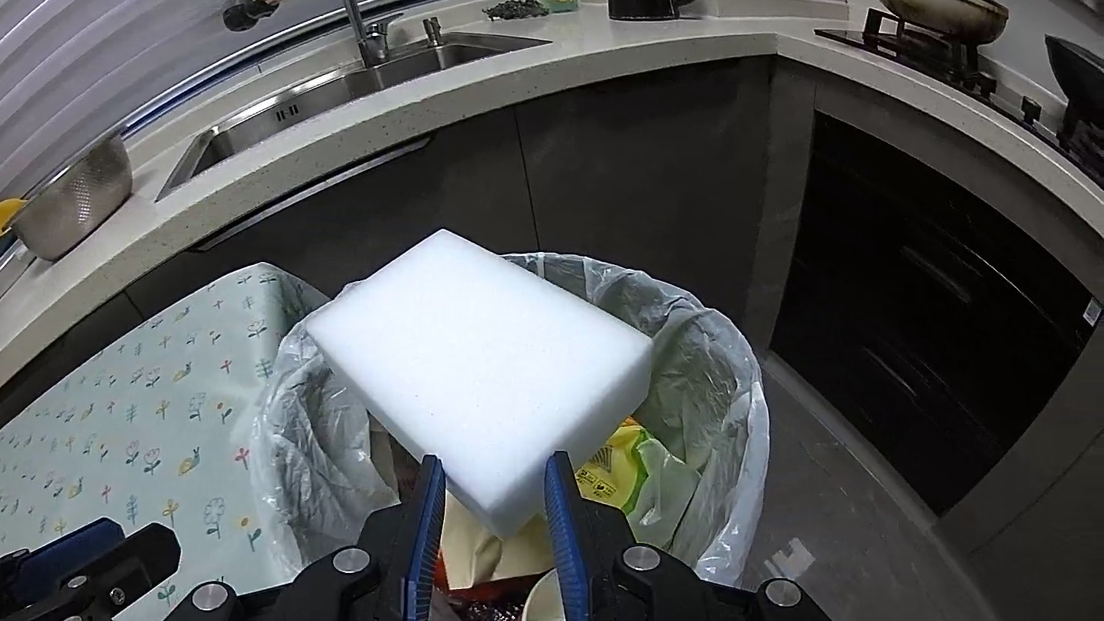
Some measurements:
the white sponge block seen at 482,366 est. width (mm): 68
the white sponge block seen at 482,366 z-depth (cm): 13.5
